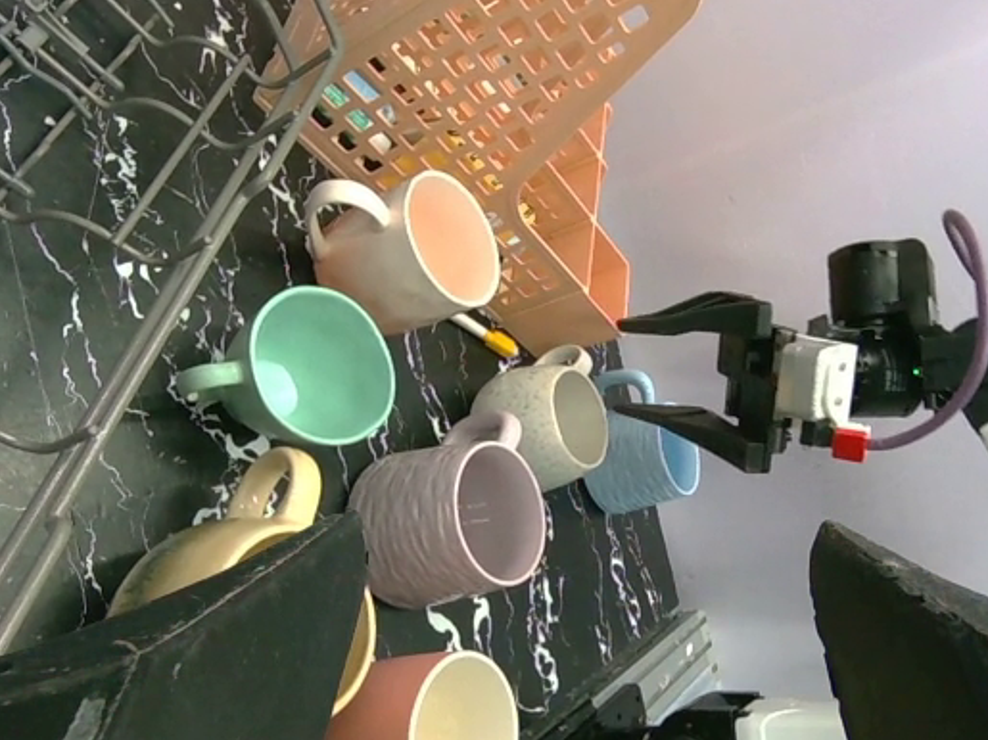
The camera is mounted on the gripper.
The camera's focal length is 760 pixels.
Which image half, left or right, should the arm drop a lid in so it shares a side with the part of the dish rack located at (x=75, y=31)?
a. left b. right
a.
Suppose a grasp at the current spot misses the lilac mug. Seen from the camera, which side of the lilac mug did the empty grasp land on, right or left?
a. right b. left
a.
